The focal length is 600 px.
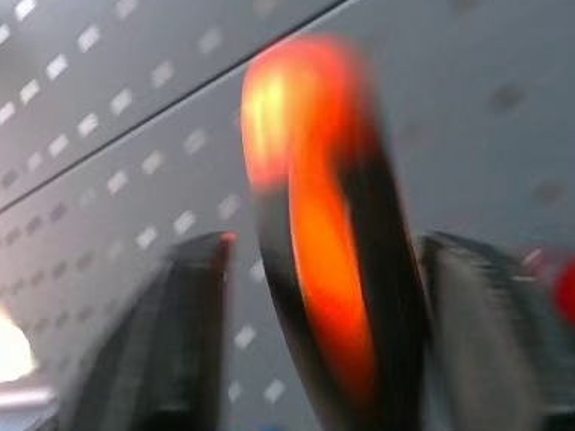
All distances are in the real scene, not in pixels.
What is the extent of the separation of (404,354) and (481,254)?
0.065 ft

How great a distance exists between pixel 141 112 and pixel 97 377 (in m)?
0.161

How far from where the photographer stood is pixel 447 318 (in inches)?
3.62

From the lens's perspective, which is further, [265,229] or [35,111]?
[35,111]

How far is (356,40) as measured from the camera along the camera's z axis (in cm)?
15.8

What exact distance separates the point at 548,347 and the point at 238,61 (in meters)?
0.135

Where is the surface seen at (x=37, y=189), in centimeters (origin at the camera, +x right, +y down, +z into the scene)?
(-11.9, -1.2, 28.1)

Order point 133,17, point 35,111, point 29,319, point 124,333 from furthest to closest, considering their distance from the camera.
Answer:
point 29,319, point 35,111, point 133,17, point 124,333

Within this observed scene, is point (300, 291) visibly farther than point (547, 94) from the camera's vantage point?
No

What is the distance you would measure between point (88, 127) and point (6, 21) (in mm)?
56

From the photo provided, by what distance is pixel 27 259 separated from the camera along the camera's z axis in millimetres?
310

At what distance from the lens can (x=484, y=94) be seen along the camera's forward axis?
0.471 feet

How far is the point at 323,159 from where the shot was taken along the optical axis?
9.6cm

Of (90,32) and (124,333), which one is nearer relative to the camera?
(124,333)

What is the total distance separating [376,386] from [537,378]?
27mm

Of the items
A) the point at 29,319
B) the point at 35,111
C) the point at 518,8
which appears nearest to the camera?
the point at 518,8

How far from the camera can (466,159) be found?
153 millimetres

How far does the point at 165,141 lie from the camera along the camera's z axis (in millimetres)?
217

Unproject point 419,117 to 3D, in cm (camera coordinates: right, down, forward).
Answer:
(3.4, -2.6, 15.6)

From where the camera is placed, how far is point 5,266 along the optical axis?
32.5 centimetres

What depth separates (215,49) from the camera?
18.7 centimetres

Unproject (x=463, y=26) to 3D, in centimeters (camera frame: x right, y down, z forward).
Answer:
(4.1, -4.5, 14.0)
